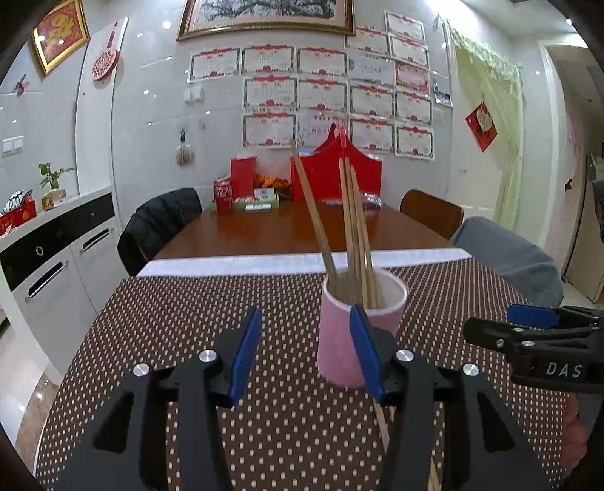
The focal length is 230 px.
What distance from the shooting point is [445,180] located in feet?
4.173

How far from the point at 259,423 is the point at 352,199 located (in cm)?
25.5

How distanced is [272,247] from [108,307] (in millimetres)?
392

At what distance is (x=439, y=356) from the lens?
0.799 feet

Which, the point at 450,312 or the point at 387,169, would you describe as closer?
the point at 450,312

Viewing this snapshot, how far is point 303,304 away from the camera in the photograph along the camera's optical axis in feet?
1.173

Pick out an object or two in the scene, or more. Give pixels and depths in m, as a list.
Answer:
- dotted cloth (188,321): 0.304 m

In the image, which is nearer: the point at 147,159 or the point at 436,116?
the point at 147,159

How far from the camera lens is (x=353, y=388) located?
0.718 ft

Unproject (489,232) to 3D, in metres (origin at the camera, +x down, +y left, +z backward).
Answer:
(-0.065, -0.582, -0.559)

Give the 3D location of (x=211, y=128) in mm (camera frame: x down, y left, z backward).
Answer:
(-635, 472, -993)

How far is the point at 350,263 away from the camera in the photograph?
24.2 centimetres

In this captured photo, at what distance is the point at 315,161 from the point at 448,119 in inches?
39.50

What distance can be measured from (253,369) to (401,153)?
4.324ft

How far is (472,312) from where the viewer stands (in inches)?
12.37

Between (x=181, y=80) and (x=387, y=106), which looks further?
(x=387, y=106)

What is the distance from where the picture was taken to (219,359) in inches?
2.88

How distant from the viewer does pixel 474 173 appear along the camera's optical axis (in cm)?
137.8
